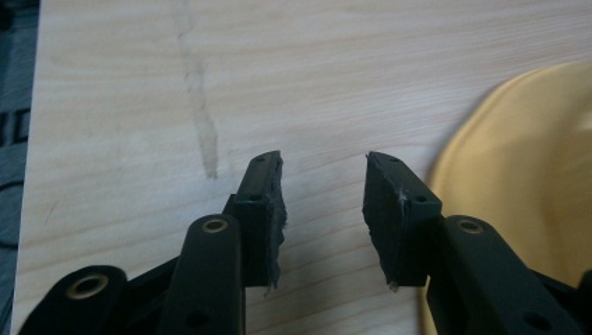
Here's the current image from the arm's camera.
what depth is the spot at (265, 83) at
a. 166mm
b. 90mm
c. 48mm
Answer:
a. 166mm
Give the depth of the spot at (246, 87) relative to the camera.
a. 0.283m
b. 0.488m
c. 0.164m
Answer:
c. 0.164m
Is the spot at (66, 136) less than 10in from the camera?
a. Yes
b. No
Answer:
a. Yes
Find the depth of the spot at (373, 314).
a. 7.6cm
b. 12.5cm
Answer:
b. 12.5cm
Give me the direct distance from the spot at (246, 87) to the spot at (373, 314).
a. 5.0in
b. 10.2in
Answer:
a. 5.0in
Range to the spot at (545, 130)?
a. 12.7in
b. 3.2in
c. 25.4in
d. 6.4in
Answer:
d. 6.4in
